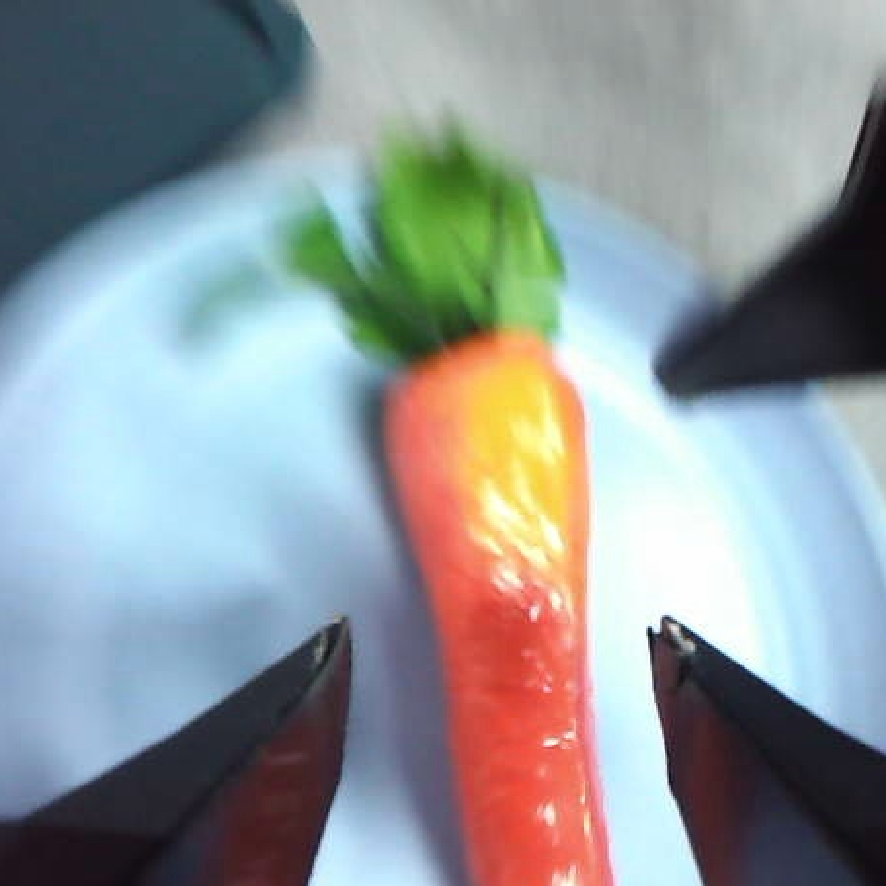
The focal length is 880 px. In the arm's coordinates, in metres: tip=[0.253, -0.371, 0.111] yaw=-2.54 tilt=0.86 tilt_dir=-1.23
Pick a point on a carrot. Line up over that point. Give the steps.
Carrot: at (514, 522)
Spot straight below the gripper: (397, 774)
Offset right in the picture ≈ 0.016 m
Offset up in the picture ≈ 0.046 m
Picture right, in the arm's axes = (cos(yaw), sin(yaw)) = (cos(-2.54), sin(-2.54)) = (-0.824, -0.566)
Picture up, in the arm's axes = (-sin(yaw), cos(yaw)) = (0.566, -0.824)
Move = offset right · picture right + offset up · picture up = 0.016 · (-0.824, -0.566) + 0.046 · (0.566, -0.824) = (0.013, -0.047) m
Target = tip + move = (0.253, -0.371) + (0.013, -0.047) = (0.266, -0.418) m
Length of the move = √(0.013² + (-0.047)²) = 0.049 m
Lined up before moving (within 0.02 m)? 0.049 ≥ 0.02, so no
